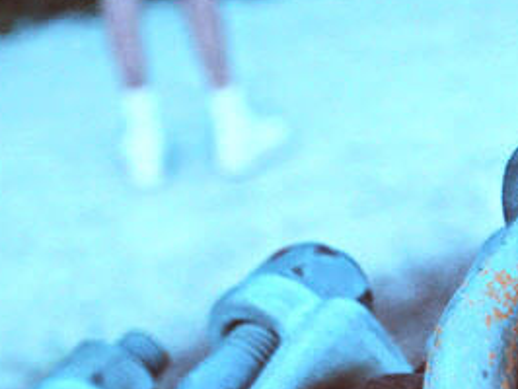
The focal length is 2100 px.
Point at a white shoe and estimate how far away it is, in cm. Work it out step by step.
Pixel: (143, 139)
Opposite edges: (139, 88), (147, 187)
Size in the image = √((147 − 139)² + (187 − 88)²) = 99 px
True size ≈ 20.0 cm
Distance from the camera = focal length × true size ÷ size in the image = 2100 × 20.0 ÷ 99 = 424.2 cm
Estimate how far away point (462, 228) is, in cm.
373.7
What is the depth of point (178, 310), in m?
3.59
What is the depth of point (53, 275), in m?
3.86
